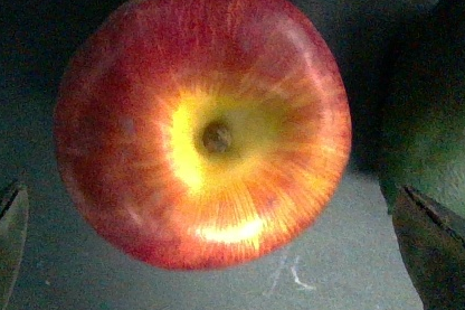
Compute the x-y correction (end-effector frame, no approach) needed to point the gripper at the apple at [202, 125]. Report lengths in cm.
Left by 0.1 centimetres; up by 1.3 centimetres
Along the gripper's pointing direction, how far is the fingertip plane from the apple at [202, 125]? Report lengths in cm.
1.0 centimetres
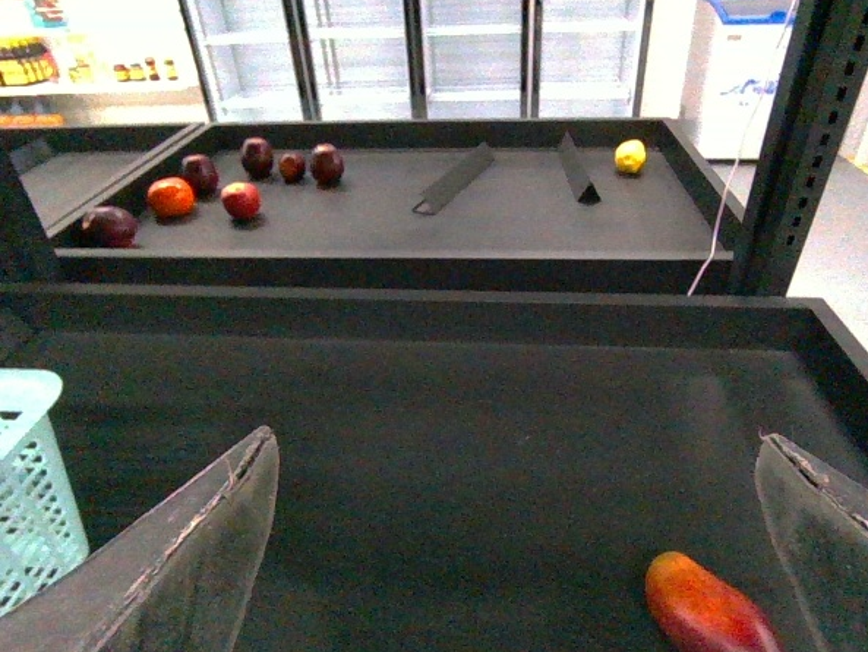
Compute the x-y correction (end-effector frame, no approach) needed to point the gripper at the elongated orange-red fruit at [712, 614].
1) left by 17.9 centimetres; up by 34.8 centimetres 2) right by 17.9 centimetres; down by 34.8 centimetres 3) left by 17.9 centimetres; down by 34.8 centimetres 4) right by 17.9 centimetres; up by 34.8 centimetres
2)
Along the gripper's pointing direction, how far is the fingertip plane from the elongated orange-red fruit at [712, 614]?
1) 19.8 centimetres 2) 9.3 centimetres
1)
